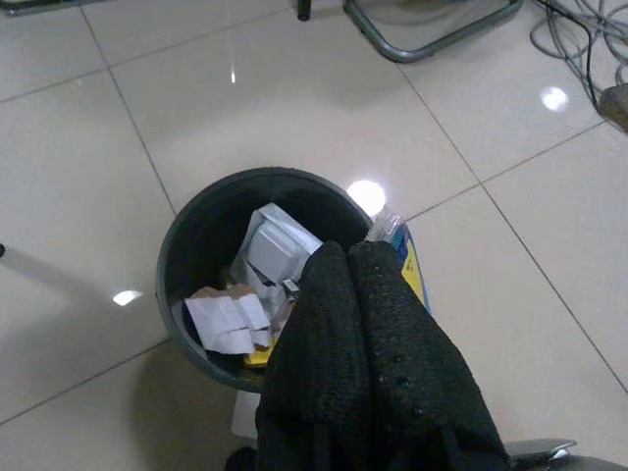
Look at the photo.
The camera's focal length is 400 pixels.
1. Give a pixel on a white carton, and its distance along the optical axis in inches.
x=276, y=244, 19 in
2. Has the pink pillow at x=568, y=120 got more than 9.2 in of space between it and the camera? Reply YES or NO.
No pink pillow in view, so I can't say.
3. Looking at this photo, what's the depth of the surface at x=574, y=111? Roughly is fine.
The depth is 34 in.
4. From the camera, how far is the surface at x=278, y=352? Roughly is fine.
About 3 in from the camera.
